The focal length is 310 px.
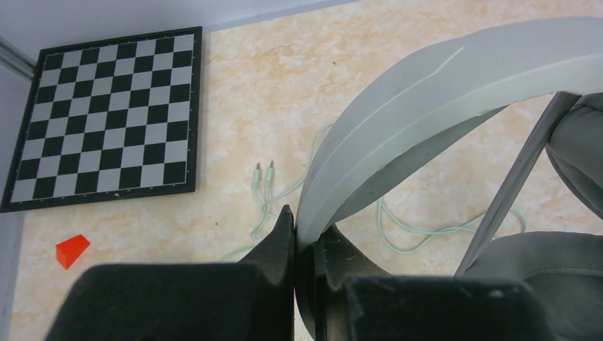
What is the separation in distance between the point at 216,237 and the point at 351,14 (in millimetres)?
460

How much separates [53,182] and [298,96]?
0.416m

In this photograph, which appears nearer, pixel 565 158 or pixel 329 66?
pixel 565 158

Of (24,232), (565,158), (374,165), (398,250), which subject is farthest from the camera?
(24,232)

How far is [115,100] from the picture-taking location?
1.771 ft

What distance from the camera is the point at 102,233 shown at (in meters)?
0.482

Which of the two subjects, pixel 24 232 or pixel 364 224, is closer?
pixel 364 224

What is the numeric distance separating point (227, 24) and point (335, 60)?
0.228 m

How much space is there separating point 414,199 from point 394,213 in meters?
0.036

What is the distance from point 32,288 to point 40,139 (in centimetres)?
24.0

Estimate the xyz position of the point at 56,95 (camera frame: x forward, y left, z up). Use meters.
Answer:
(0.558, 0.434, 0.132)

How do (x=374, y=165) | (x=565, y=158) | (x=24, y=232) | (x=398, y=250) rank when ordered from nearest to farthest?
(x=374, y=165)
(x=565, y=158)
(x=398, y=250)
(x=24, y=232)

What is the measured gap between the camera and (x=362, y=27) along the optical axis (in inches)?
22.14

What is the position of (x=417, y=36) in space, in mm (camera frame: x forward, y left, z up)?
(544, -203, 236)

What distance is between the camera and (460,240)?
423 mm

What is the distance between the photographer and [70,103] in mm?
549

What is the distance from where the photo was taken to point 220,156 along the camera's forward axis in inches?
19.90

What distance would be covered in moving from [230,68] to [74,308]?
0.572m

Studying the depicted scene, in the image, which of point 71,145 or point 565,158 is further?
point 71,145

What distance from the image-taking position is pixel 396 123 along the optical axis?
0.082 metres

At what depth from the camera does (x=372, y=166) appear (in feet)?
0.284

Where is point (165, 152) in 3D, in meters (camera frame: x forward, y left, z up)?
(0.495, 0.213, 0.028)

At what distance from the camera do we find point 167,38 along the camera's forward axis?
0.575 meters
